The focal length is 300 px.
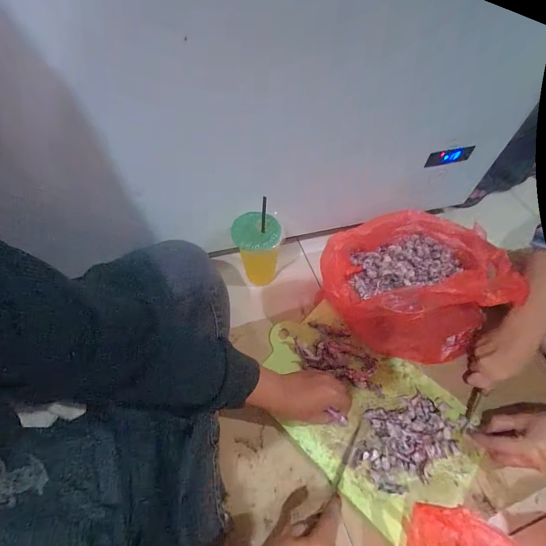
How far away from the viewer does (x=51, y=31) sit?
0.293m

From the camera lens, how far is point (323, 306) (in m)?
0.581

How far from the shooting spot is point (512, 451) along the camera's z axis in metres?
0.433

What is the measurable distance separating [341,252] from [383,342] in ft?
0.545

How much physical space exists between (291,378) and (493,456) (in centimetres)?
32.9

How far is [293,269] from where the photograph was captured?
2.105ft

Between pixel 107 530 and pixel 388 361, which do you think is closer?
pixel 107 530

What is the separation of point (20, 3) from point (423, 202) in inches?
28.33

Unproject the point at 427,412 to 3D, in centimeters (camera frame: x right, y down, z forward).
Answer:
(25.7, 23.2, 49.4)

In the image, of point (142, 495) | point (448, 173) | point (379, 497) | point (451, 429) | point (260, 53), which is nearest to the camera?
point (260, 53)

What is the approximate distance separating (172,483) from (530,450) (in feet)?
1.606

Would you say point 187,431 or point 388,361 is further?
point 388,361

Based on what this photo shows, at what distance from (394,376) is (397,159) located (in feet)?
1.323

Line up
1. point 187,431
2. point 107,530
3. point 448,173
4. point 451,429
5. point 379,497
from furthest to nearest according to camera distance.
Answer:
point 448,173 → point 451,429 → point 379,497 → point 187,431 → point 107,530

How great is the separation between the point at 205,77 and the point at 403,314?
37.3cm

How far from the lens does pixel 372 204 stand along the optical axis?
652 millimetres

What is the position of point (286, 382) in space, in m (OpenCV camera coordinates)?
(0.020, 0.159, 0.430)

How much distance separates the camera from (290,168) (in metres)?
0.491

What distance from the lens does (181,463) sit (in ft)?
1.215

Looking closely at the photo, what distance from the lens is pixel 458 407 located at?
0.504 meters

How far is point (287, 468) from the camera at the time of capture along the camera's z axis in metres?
0.459

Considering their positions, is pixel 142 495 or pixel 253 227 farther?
pixel 253 227

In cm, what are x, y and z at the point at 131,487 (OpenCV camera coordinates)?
(-15.4, 23.3, 32.4)
